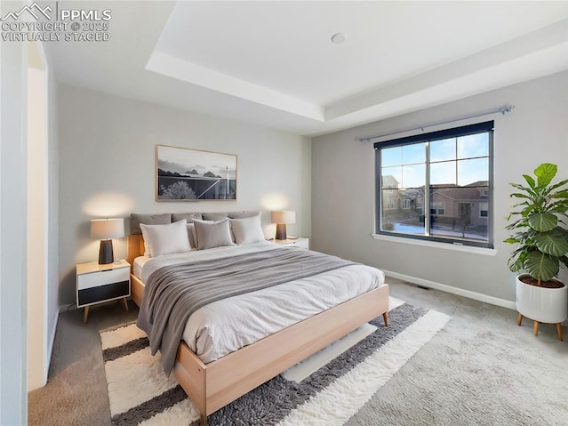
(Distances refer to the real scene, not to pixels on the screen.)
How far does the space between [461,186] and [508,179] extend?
51 cm

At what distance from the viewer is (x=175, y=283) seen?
206cm

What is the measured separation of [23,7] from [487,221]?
4.33 metres

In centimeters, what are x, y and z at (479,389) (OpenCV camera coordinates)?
(134, 120, 180)

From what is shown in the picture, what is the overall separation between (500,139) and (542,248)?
139 centimetres

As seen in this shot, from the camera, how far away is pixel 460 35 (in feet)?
7.77

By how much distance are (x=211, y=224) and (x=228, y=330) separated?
204 cm

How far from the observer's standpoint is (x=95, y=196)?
3.12 m

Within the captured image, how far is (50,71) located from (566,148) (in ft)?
15.8

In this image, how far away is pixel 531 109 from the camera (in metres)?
2.85

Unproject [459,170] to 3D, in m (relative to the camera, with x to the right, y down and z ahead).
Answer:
(2.33, -0.57, 3.51)

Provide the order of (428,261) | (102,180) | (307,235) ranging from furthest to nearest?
(307,235), (428,261), (102,180)

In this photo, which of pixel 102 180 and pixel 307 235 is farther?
pixel 307 235

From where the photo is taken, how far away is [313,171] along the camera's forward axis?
211 inches

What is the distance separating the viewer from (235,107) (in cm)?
358

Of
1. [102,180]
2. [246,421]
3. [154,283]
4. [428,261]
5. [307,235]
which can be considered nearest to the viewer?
[246,421]

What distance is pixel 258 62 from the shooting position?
2.84 m

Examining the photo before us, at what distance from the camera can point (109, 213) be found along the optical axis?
3.22 m

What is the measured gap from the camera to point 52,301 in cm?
234

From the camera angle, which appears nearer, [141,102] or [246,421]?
[246,421]

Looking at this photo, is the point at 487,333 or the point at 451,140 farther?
the point at 451,140

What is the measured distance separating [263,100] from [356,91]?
4.12ft

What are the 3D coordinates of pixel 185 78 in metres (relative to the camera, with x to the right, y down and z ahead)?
(-1.05, -1.43, 2.82)
